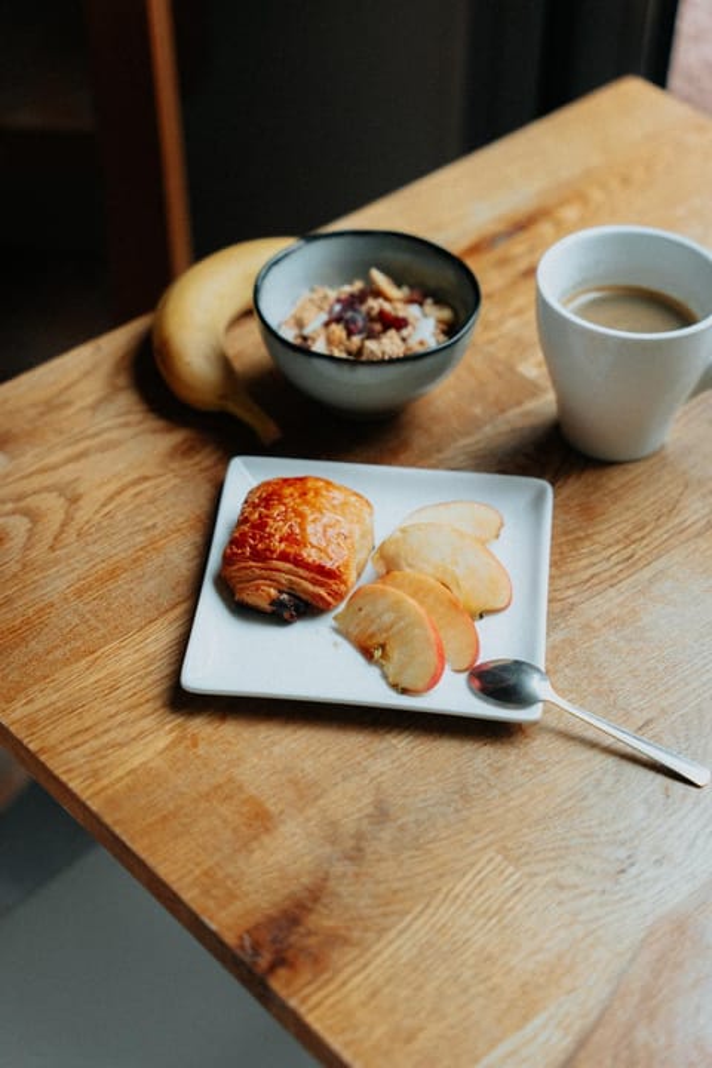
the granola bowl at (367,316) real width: 12.5 centimeters
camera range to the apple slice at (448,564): 100.8 centimeters
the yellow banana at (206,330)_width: 4.2 centimeters
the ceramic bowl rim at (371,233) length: 13.1 centimeters
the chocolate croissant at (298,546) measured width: 7.3 centimeters
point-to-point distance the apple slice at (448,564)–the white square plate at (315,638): 7.9 centimeters
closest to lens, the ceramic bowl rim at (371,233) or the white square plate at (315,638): the white square plate
